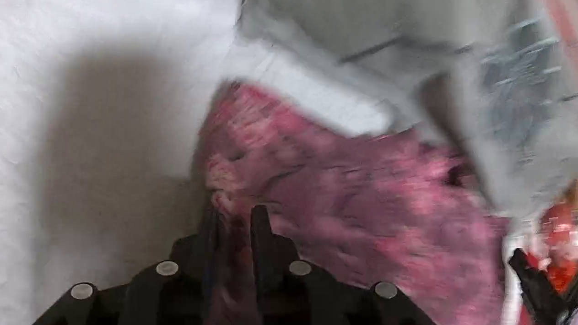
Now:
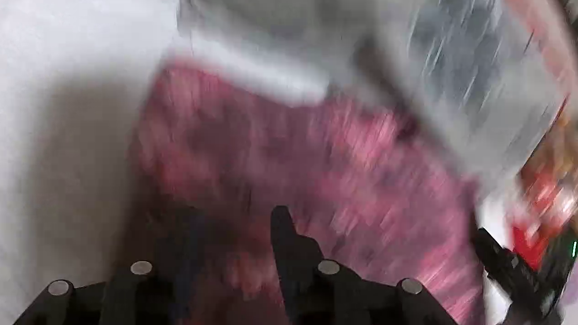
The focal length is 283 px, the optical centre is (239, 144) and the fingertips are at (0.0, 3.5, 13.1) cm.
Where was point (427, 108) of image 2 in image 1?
[480, 153]
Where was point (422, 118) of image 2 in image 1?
[474, 163]
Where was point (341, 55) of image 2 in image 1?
[403, 88]
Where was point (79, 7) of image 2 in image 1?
out of view
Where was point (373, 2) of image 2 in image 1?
[453, 39]
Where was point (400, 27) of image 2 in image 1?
[472, 68]
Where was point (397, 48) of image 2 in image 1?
[466, 90]
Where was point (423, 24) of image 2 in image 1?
[492, 66]
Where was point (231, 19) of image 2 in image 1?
[298, 37]
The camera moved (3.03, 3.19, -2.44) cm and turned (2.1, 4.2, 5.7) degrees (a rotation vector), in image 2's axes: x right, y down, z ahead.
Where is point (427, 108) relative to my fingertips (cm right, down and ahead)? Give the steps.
In image 1: (480, 153)
Lens distortion: too large to triangulate
Estimated depth ≈ 25.0 cm
Right of the camera ≈ 20.0 cm
Down from the camera ≈ -3.8 cm
From the fingertips = (right, down, depth) - fingertips = (20.0, -3.8, 25.0) - (0.0, 3.5, 13.1) = (20.0, -7.3, 11.9) cm
Between the fingers? no
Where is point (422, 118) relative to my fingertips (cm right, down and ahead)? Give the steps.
In image 1: (474, 163)
Lens distortion: too large to triangulate
Estimated depth ≈ 26.0 cm
Right of the camera ≈ 19.9 cm
Down from the camera ≈ -2.9 cm
From the fingertips = (right, down, depth) - fingertips = (19.9, -2.9, 26.0) - (0.0, 3.5, 13.1) = (19.9, -6.4, 12.9) cm
Between the fingers? no
